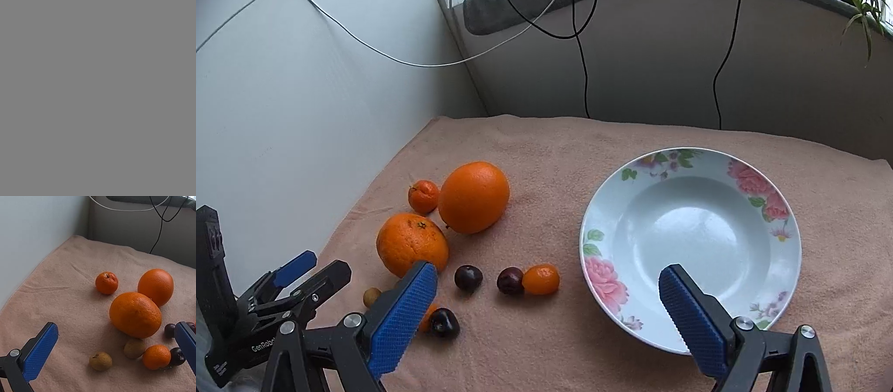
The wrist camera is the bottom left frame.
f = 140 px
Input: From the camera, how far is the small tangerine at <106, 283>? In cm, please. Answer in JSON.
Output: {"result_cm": 23.8}
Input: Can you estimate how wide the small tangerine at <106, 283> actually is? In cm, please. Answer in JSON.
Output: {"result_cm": 4.1}
